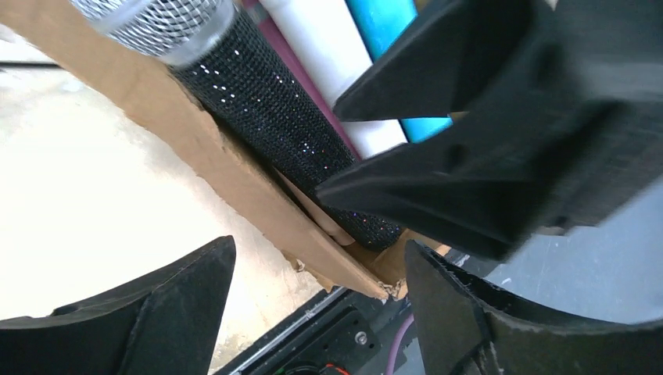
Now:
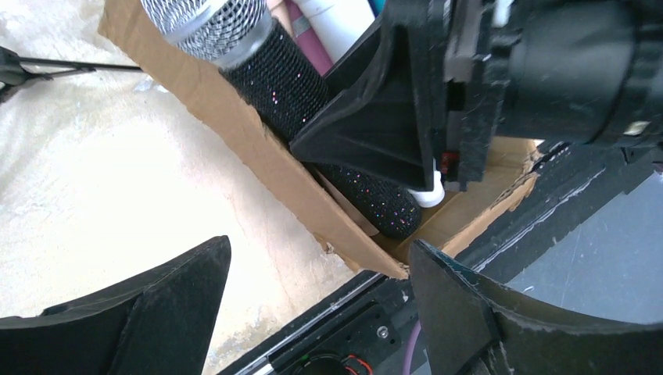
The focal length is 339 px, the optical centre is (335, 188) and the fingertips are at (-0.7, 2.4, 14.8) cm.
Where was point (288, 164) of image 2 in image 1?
[253, 179]
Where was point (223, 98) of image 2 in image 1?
[170, 101]
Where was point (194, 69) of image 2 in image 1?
[129, 66]
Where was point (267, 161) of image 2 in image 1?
[227, 175]
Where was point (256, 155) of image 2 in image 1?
[213, 168]
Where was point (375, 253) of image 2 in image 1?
[352, 271]
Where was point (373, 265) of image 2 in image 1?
[349, 282]
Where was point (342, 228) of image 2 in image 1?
[316, 248]
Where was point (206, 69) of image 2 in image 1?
[145, 66]
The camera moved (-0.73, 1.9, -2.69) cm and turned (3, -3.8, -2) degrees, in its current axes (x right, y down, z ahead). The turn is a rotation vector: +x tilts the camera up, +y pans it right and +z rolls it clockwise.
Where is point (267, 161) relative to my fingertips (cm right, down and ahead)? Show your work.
Same point in image 1: (227, 175)
Lens distortion: small
Corrected for the turn = (227, 175) rotated by (-3, 3.8, 2) degrees = (252, 190)
Shift in y = 190 - 161 = 29 px
Pixels from centre = 190 - 188 = 2 px
Depth = (focal length * move down - pixels from centre * move ahead) / shift = (339 * 1.9 - 2 * (-2.69)) / 29 = (644.1 - (-5.38)) / 29 = 649.48 / 29 = 22.4 cm
Right of the camera = (x - centre x) * depth / focal length = (267 - 335) * 22.4 / 339 = -4.5 cm
Down from the camera = (y - centre y) * depth / focal length = (161 - 188) * 22.4 / 339 = -1.8 cm
Offset = (right, down, depth) - fingertips = (-4.5, -1.8, 22.4) - (-0.7, 2.4, 14.8) = (-3.8, -4.2, 7.6) cm
Between the fingers? no
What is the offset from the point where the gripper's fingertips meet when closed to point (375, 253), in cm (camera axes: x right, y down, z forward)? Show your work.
Same point in image 1: (352, 271)
Lens distortion: small
Corrected for the turn = (352, 271) rotated by (-3, 3.8, 2) degrees = (372, 292)
Shift in y = 292 - 253 = 39 px
Pixels from centre = 292 - 188 = 104 px
Depth = (focal length * move down - pixels from centre * move ahead) / shift = (339 * 1.9 - 104 * (-2.69)) / 39 = (644.1 - (-279.76)) / 39 = 923.86 / 39 = 23.7 cm
Right of the camera = (x - centre x) * depth / focal length = (375 - 335) * 23.7 / 339 = 2.8 cm
Down from the camera = (y - centre y) * depth / focal length = (253 - 188) * 23.7 / 339 = 4.5 cm
Offset = (right, down, depth) - fingertips = (2.8, 4.5, 23.7) - (-0.7, 2.4, 14.8) = (3.5, 2.1, 8.9) cm
Between the fingers? no
